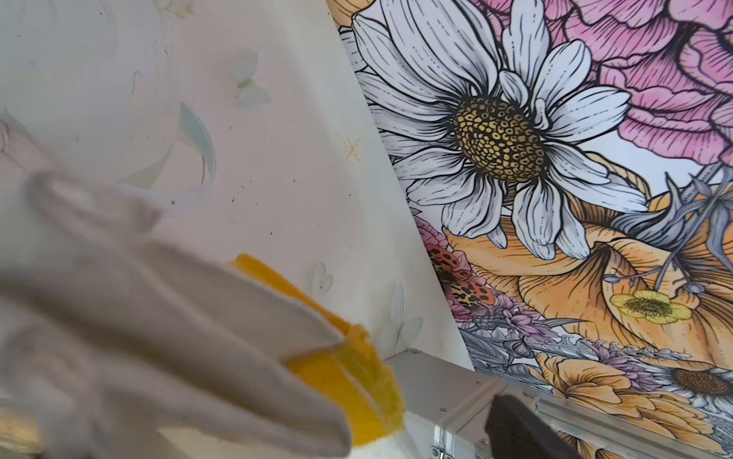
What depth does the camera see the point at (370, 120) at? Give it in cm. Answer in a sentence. Looking through the camera, the point at (370, 120) is about 42.4cm away.
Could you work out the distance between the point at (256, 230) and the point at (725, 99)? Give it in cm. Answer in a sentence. Between the point at (256, 230) and the point at (725, 99), the distance is 34.6cm.
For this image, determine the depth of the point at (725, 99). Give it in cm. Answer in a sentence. The camera sees the point at (725, 99) at a depth of 29.4cm.
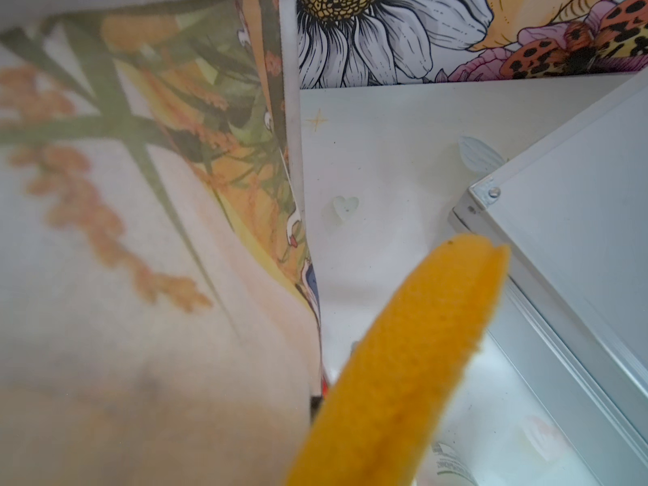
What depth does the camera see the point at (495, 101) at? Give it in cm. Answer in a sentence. Looking through the camera, the point at (495, 101) is about 36.6cm away.
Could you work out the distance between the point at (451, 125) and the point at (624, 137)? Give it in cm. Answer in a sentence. Between the point at (451, 125) and the point at (624, 137), the distance is 21.5cm.
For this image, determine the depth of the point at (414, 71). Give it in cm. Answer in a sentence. The camera sees the point at (414, 71) at a depth of 38.5cm.
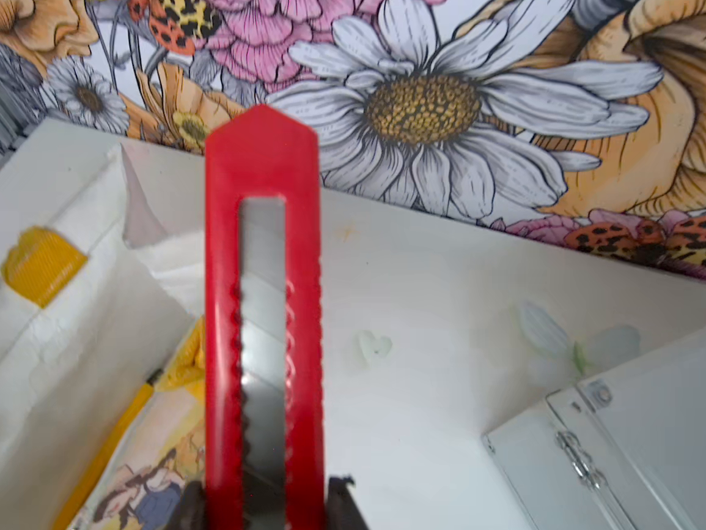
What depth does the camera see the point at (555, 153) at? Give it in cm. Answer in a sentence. Looking through the camera, the point at (555, 153) is about 43.1cm away.
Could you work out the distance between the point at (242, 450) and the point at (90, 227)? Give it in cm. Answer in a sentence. Between the point at (242, 450) and the point at (90, 227), the distance is 20.3cm.
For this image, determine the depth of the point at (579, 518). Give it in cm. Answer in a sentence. The camera sees the point at (579, 518) at a depth of 28.8cm.
